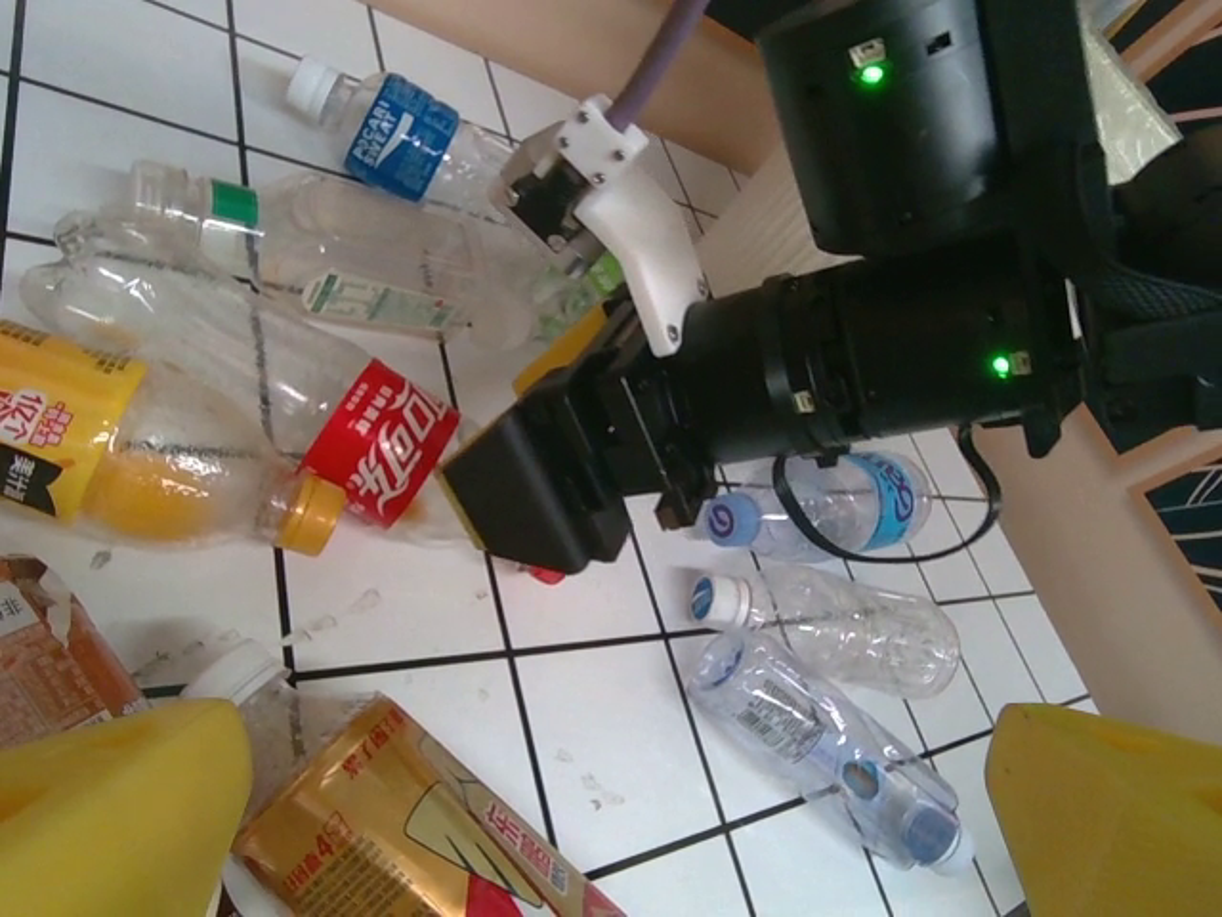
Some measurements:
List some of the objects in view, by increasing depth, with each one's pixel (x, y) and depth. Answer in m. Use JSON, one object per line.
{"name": "brown drink carton", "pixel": [58, 675], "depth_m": 0.202}
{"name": "clear plastic bottle", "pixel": [115, 447], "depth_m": 0.245}
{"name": "clear plastic bottle", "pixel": [287, 728], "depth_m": 0.272}
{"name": "clear plastic bottle", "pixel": [323, 402], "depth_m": 0.363}
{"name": "clear plastic bottle", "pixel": [802, 728], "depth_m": 0.374}
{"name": "clear plastic bottle", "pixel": [350, 253], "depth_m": 0.374}
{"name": "clear plastic bottle", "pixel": [390, 134], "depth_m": 0.420}
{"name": "clear plastic bottle", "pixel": [867, 501], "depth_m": 0.485}
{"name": "clear plastic bottle", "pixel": [896, 644], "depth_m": 0.519}

